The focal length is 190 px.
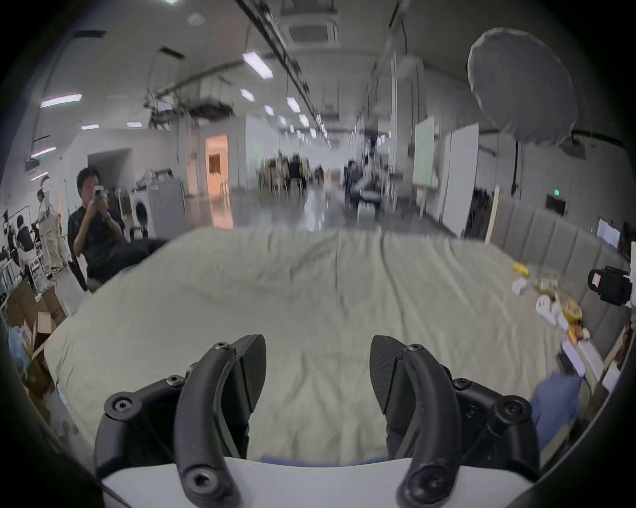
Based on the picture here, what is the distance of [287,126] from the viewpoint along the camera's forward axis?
20.263 feet

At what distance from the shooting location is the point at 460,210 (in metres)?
2.446

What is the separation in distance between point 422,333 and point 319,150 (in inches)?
290.12

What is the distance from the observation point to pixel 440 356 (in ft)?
1.030

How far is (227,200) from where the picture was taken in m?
5.148

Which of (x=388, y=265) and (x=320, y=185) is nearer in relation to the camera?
(x=388, y=265)

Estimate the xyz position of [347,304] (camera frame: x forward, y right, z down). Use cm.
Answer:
(48.3, 7.8, 13.2)

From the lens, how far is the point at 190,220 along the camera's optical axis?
3.443 meters

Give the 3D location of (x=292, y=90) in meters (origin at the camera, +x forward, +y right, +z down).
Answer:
(5.201, -0.942, -6.105)

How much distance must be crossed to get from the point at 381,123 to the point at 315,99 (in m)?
2.651

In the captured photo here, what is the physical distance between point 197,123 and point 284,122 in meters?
3.507

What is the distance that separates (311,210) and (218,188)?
473.1 cm

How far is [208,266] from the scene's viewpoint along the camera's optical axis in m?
0.635

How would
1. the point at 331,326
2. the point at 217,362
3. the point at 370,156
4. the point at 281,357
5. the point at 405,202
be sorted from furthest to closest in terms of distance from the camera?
1. the point at 405,202
2. the point at 370,156
3. the point at 331,326
4. the point at 281,357
5. the point at 217,362

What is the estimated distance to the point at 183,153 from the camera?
515.8 cm

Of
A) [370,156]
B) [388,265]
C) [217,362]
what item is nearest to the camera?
[217,362]

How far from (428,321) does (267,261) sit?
0.570m

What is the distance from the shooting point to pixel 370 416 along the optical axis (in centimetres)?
22.0

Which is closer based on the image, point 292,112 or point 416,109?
point 416,109

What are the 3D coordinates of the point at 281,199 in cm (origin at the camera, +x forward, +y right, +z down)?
(518.1, -105.8, -159.1)

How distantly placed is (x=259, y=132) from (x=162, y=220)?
620.9 cm

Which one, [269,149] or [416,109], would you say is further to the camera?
[269,149]

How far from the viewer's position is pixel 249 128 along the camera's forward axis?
5.546 meters
